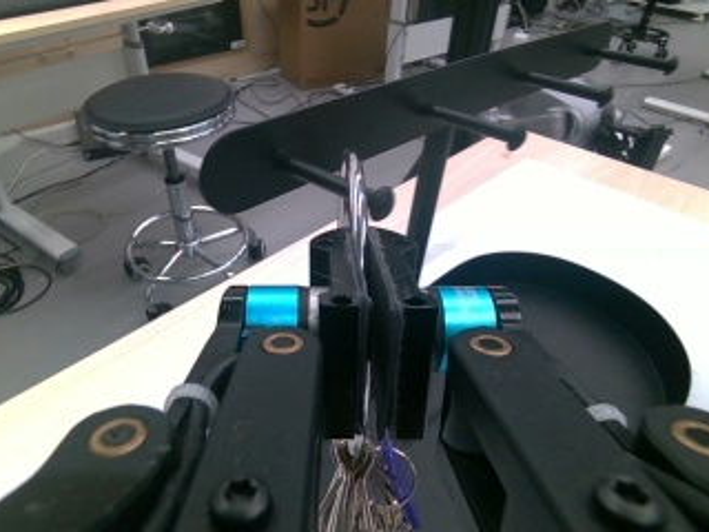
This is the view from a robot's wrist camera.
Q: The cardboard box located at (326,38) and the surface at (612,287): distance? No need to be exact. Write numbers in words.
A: Two hundred twenty-six centimetres.
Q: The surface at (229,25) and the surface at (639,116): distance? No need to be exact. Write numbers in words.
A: One hundred ninety-seven centimetres.
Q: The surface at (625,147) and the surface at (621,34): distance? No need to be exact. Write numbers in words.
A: One hundred seventy-four centimetres.
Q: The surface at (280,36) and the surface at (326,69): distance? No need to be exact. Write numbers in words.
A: Thirty-one centimetres.
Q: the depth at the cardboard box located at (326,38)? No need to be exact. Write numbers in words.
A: Two hundred twenty-nine centimetres.
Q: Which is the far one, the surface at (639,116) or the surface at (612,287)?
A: The surface at (639,116).
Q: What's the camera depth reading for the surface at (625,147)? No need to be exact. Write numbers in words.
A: One hundred seventy-two centimetres.
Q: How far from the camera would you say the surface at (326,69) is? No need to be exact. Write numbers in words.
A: Two hundred thirty-nine centimetres.
